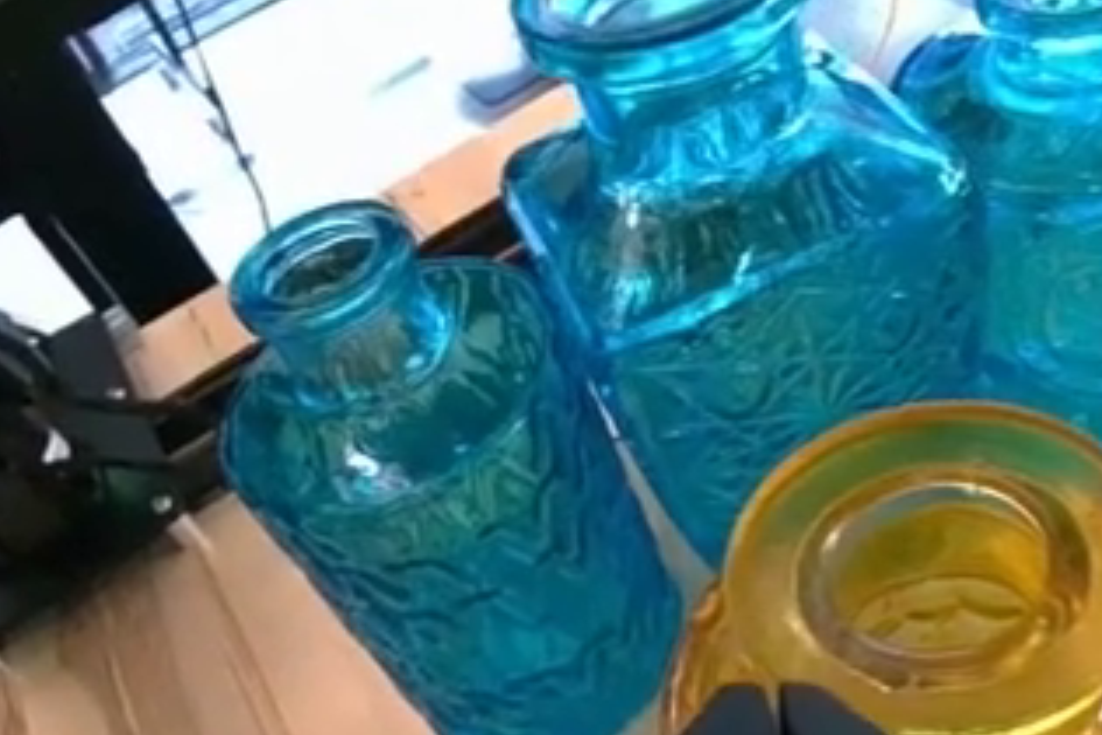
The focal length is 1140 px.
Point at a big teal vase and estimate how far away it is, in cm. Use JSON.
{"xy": [750, 218], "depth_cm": 17.1}
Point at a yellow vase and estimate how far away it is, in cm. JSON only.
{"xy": [967, 586], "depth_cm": 12.5}
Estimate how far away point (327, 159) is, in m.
2.68
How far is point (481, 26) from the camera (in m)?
2.92
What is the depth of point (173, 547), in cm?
54.3
